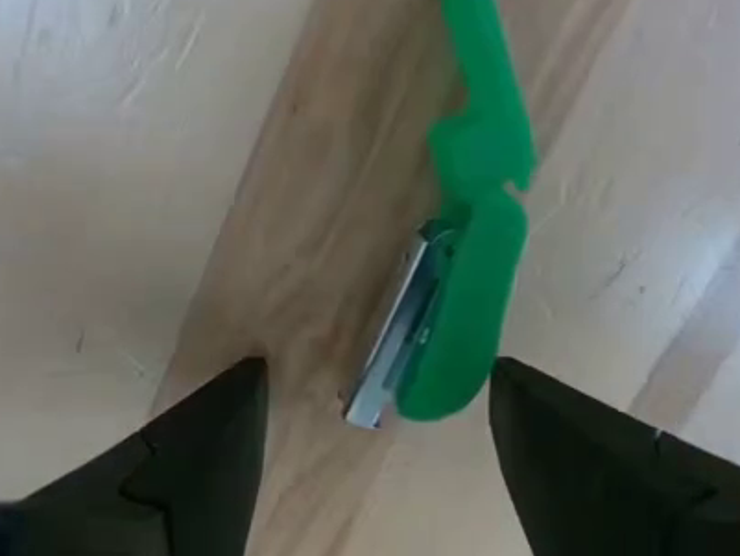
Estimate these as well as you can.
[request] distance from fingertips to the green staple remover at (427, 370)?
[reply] Roughly 1.2 cm.
